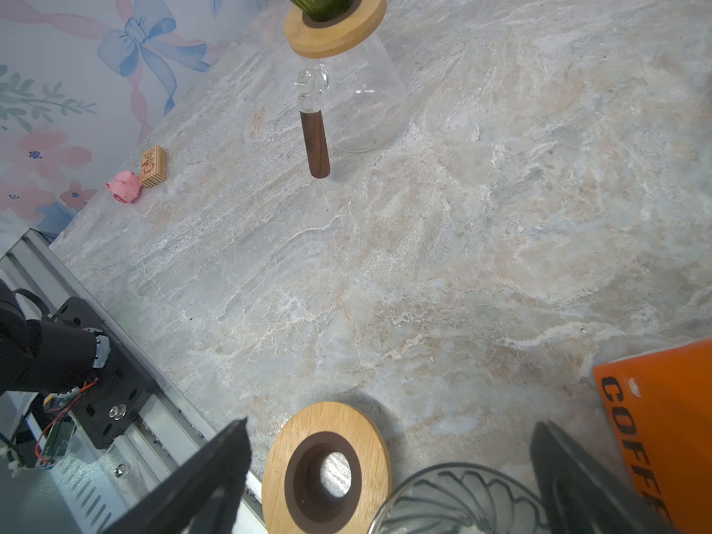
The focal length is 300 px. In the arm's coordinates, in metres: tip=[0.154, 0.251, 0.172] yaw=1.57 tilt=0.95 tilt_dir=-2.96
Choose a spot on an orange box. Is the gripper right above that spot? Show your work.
Orange box: pixel (673, 395)
Going straight down, the gripper lands at: (439, 429)
Gap right in the image ≈ 0.124 m
Gap up in the image ≈ 0.014 m
Image right, in the arm's axes = (cos(yaw), sin(yaw)) = (cos(1.57), sin(1.57)) = (0.001, 1.000)
Image up, in the arm's axes = (-sin(yaw), cos(yaw)) = (-1.000, 0.001)
Move = gap right × image right + gap up × image up = 0.124 × (0.001, 1.000) + 0.014 × (-1.000, 0.001) = (-0.014, 0.124) m
Goal = tip + move = (0.154, 0.251) + (-0.014, 0.124) = (0.140, 0.375) m
Distance to move = √((-0.014)² + 0.124²) = 0.125 m
Lined up (within 0.02 m)? 0.125 ≥ 0.02, so no
